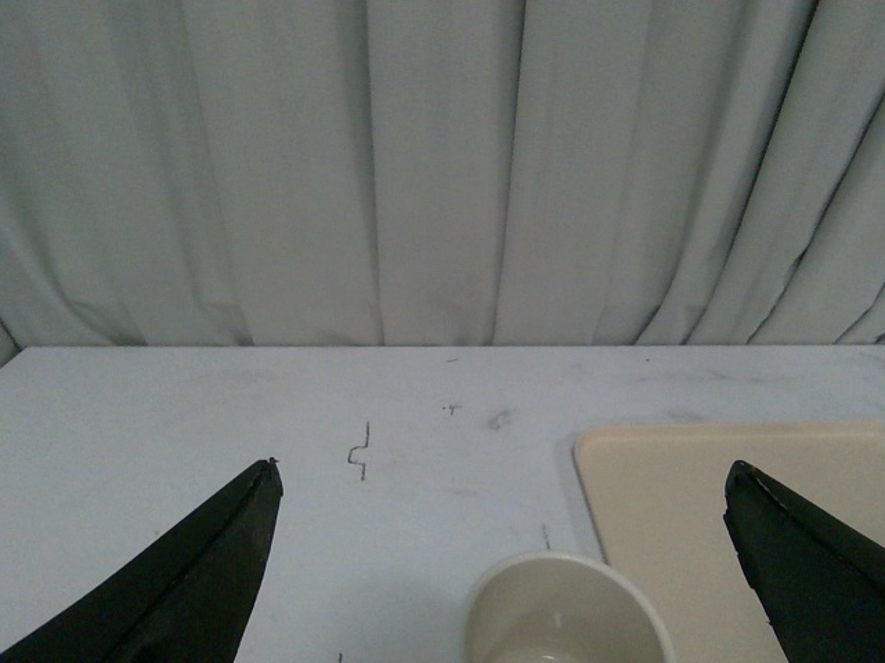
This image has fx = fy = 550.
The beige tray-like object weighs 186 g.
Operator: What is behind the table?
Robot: A pale grey curtain hangs behind the table.
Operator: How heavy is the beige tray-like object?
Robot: It weighs 186 g.
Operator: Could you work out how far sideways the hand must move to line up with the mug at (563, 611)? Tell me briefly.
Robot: Close to 58 mm right.
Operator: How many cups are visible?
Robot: There is one cup visible.
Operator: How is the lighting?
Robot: The lighting is rather dim and soft.
